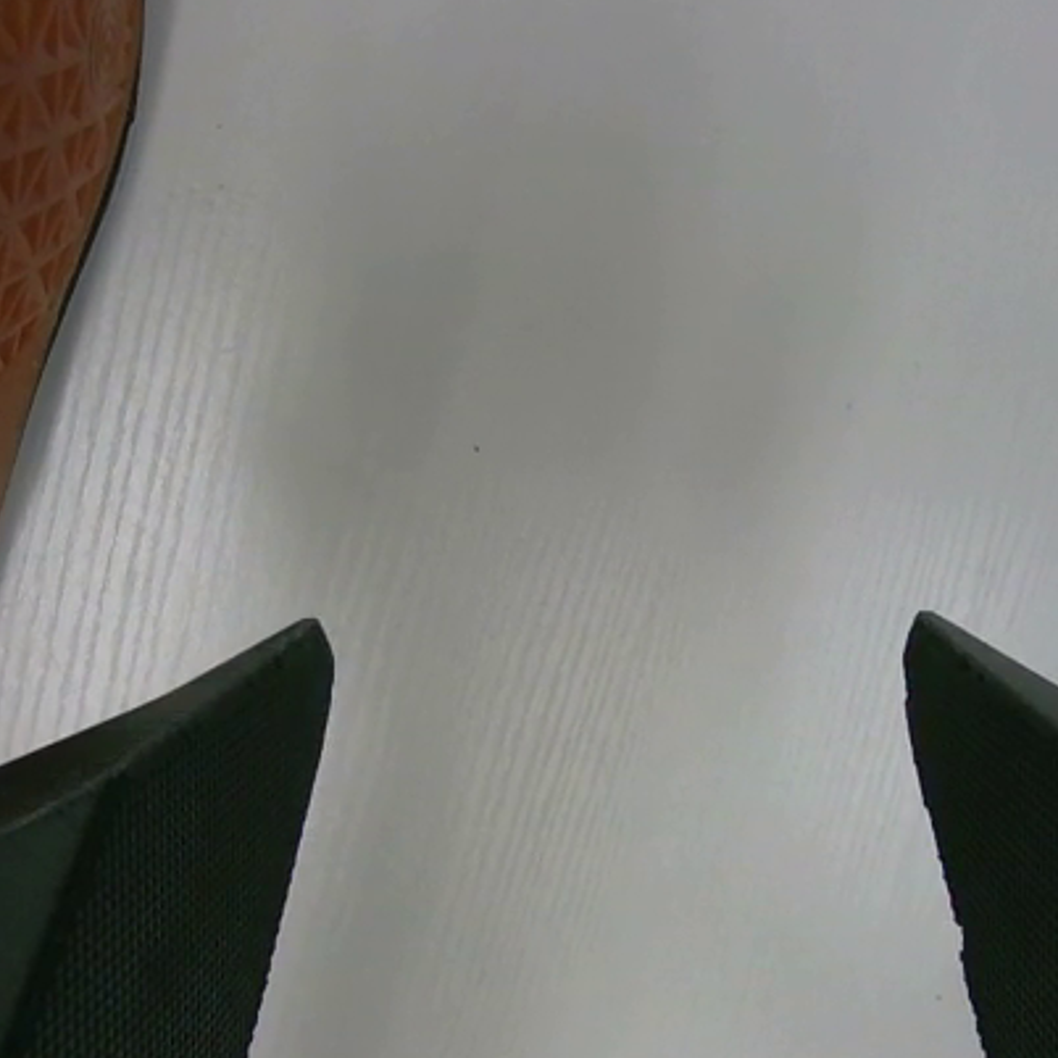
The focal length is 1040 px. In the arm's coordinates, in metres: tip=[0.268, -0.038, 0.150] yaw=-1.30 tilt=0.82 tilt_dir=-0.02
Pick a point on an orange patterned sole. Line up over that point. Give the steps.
Orange patterned sole: at (53, 32)
Where the gripper would land: (466, 529)
Error right in the image ≈ -0.083 m
Error up in the image ≈ 0.102 m
Image right, in the arm's axes = (cos(yaw), sin(yaw)) = (cos(-1.30), sin(-1.30)) = (0.267, -0.964)
Image up, in the arm's axes = (-sin(yaw), cos(yaw)) = (0.964, 0.267)
Move = error right × image right + error up × image up = -0.083 × (0.267, -0.964) + 0.102 × (0.964, 0.267) = (0.076, 0.107) m
New position = tip + move = (0.268, -0.038) + (0.076, 0.107) = (0.344, 0.069) m
Length of the move = √(0.076² + 0.107²) = 0.131 m
Already lined up (within 0.02 m)? 0.131 ≥ 0.02, so no
